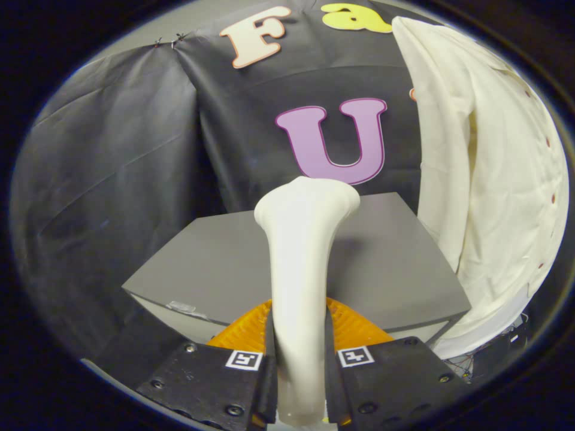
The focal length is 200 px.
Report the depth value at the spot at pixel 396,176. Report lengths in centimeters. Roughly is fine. Its depth is about 53 cm.
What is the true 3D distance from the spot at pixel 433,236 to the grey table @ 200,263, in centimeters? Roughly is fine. Around 38 cm, point to point.
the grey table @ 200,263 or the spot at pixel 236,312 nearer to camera The spot at pixel 236,312 is nearer.
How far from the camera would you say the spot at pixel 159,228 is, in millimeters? Estimated at 487 mm.
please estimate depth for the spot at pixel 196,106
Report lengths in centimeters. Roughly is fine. The camera is 48 cm from the spot at pixel 196,106.
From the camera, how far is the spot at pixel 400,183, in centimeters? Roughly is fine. Somewhere near 54 cm.
